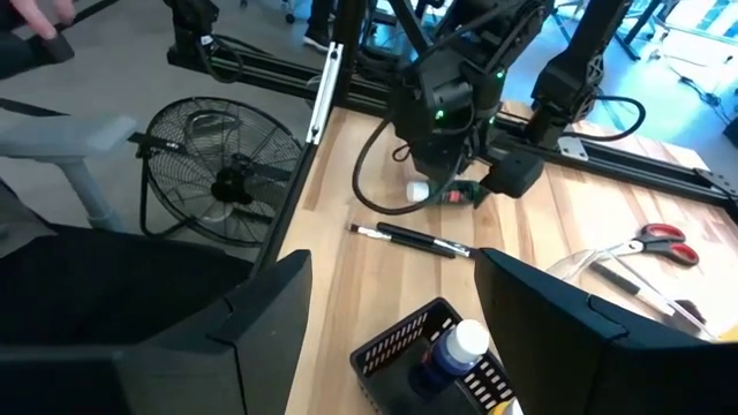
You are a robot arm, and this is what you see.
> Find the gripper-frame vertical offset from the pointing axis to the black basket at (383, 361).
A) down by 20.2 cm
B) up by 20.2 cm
A
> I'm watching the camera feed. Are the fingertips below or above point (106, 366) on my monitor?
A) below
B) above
B
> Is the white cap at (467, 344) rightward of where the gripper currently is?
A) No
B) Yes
B
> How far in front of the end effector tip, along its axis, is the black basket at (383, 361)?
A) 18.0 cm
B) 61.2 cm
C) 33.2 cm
A
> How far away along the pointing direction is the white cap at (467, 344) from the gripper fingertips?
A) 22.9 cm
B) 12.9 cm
B
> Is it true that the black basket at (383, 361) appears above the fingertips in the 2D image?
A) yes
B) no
B
